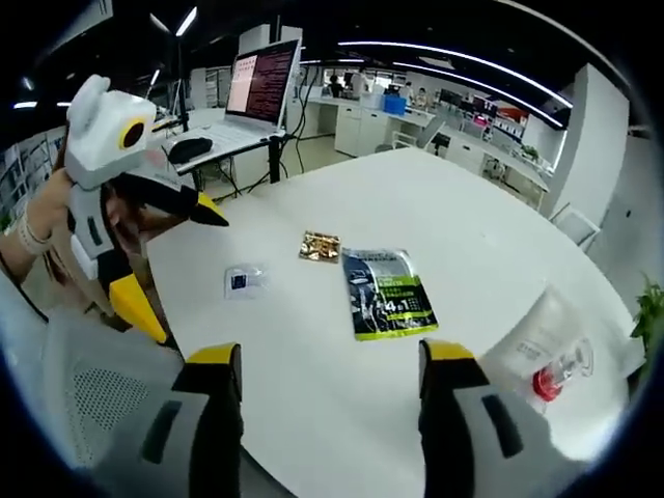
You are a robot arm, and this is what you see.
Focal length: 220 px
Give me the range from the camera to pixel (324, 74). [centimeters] 413.4
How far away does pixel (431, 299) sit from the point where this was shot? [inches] 11.7
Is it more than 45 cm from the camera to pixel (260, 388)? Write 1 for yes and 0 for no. 0
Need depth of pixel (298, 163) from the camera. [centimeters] 252.0
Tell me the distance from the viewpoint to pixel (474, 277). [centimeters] 33.3
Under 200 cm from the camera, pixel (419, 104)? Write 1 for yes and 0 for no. 0
